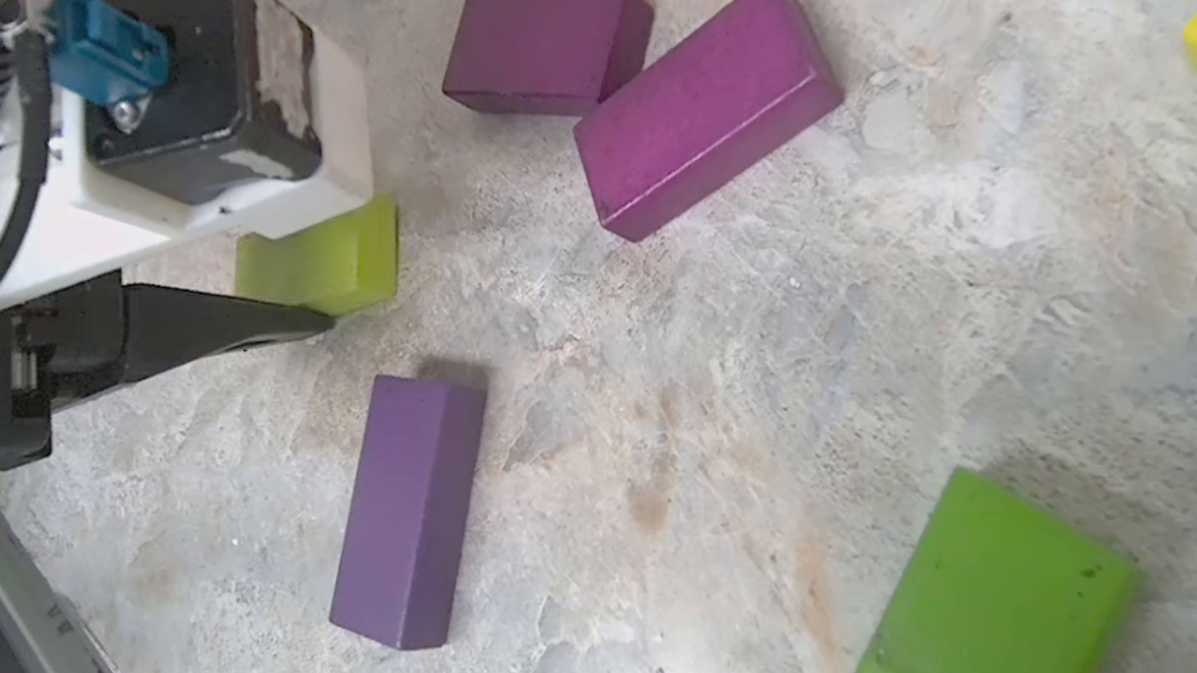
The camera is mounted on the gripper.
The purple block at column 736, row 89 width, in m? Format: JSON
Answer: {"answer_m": 0.03}
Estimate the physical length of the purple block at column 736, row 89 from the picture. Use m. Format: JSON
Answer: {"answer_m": 0.06}
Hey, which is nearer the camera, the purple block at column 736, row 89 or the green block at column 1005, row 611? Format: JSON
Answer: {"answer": "green block"}
